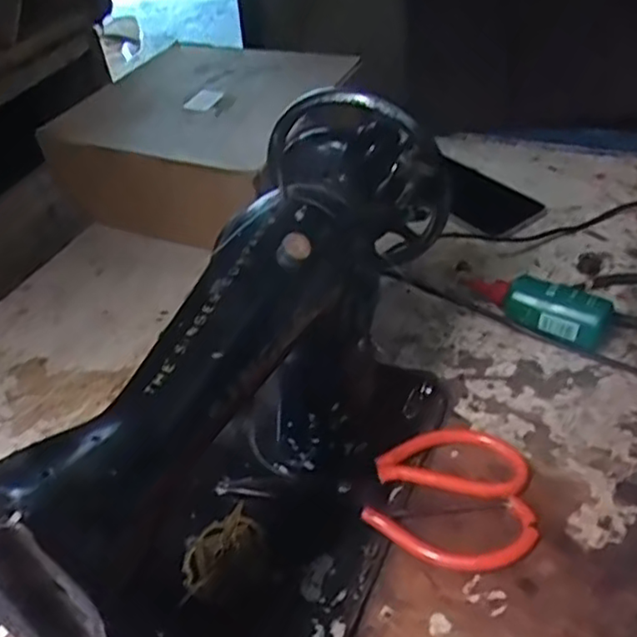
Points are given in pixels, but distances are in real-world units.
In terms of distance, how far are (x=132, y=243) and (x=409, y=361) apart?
315 mm

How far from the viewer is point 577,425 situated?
0.468 metres

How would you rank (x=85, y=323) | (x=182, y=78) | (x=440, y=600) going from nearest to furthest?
1. (x=440, y=600)
2. (x=85, y=323)
3. (x=182, y=78)

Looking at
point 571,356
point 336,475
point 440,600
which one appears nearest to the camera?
point 440,600

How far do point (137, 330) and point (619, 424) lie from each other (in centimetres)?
38.8

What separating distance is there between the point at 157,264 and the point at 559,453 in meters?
0.394

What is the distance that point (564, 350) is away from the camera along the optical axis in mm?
516

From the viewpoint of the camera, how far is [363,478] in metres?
0.446

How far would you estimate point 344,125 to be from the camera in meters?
0.421

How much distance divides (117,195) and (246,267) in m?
0.402

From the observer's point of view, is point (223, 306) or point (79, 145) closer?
point (223, 306)

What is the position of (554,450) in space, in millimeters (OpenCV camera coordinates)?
(161, 90, 455)

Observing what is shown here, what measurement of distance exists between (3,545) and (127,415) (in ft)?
0.236

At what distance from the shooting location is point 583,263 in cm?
59.2

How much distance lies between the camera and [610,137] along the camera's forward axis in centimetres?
73.2

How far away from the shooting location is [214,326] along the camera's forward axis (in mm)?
322

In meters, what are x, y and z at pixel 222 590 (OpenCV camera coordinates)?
(-0.058, 0.164, 0.402)

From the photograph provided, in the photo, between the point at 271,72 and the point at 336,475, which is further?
the point at 271,72

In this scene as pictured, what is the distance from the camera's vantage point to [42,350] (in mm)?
574

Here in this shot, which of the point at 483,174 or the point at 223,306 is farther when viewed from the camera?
the point at 483,174

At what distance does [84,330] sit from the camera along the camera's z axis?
590 mm

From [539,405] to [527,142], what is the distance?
14.91 inches

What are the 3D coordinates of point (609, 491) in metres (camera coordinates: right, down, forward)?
(0.187, 0.111, 0.427)
